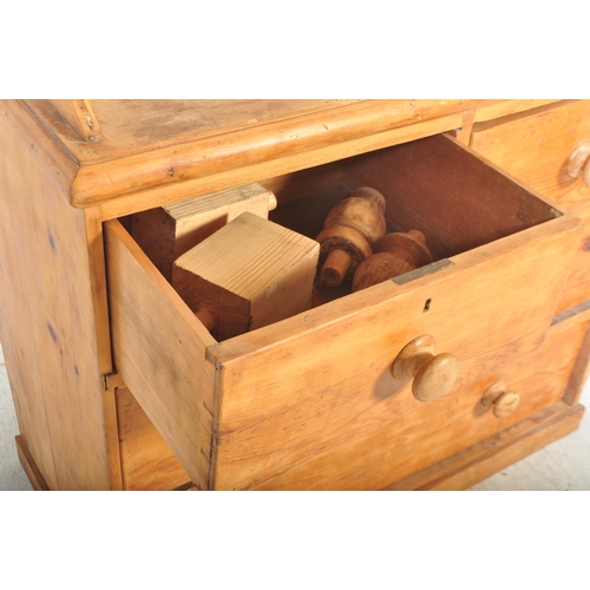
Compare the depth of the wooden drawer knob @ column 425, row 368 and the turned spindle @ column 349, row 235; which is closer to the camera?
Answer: The wooden drawer knob
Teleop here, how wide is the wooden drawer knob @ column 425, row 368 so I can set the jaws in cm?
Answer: Approx. 5.3 centimeters
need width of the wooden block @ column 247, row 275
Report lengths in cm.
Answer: Approx. 9.9 centimeters
